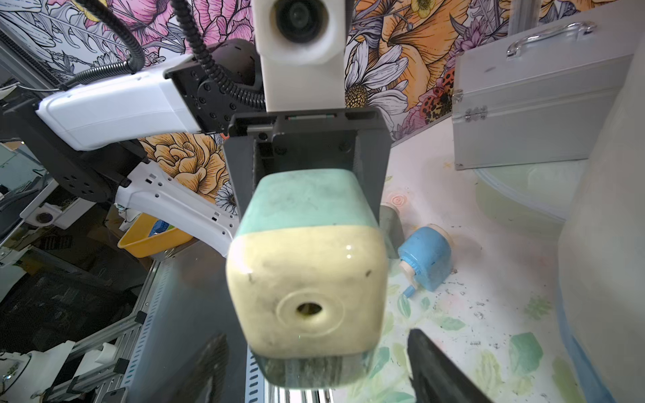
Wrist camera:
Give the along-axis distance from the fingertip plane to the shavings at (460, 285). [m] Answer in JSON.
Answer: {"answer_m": 0.206}
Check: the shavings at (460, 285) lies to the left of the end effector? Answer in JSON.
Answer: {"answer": false}
